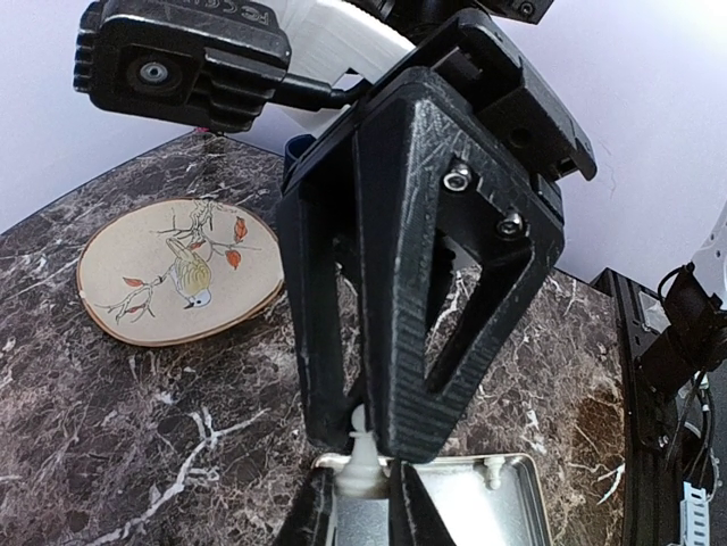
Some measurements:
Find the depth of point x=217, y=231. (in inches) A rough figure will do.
15 inches.

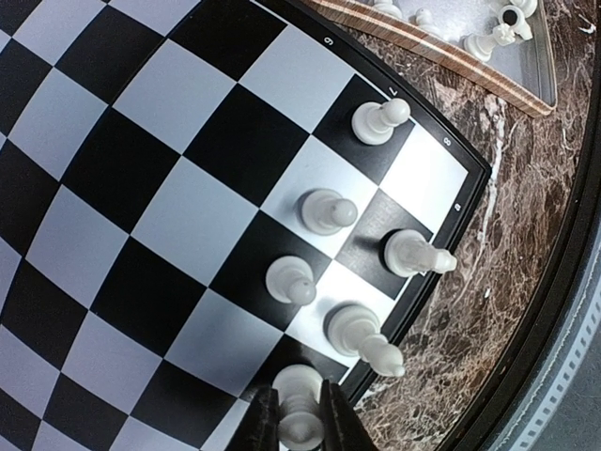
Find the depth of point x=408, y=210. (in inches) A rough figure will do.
5 inches.

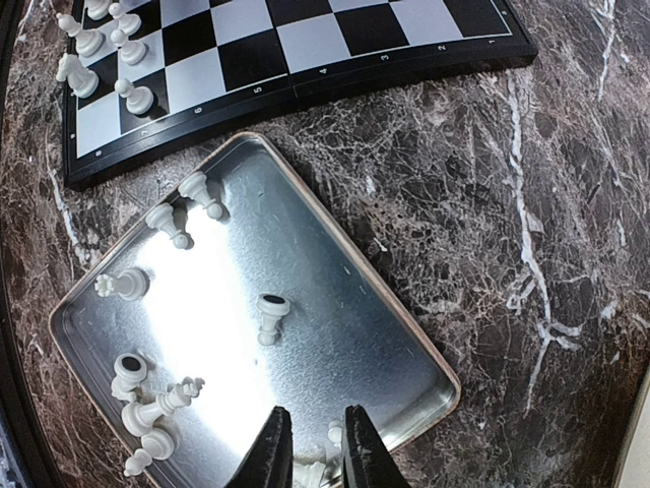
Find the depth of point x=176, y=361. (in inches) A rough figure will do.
7 inches.

